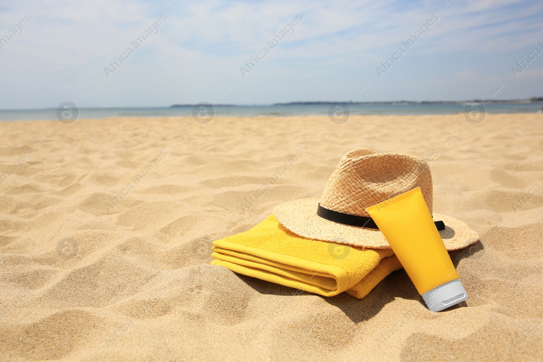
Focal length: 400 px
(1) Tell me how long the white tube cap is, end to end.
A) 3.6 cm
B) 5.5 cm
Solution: B)
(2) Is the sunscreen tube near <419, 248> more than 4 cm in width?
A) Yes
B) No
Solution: A)
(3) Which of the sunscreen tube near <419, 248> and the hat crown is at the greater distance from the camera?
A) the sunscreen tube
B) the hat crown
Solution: B)
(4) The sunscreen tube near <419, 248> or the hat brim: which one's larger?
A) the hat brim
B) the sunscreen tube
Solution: A)
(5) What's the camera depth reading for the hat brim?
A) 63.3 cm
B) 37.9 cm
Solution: A)
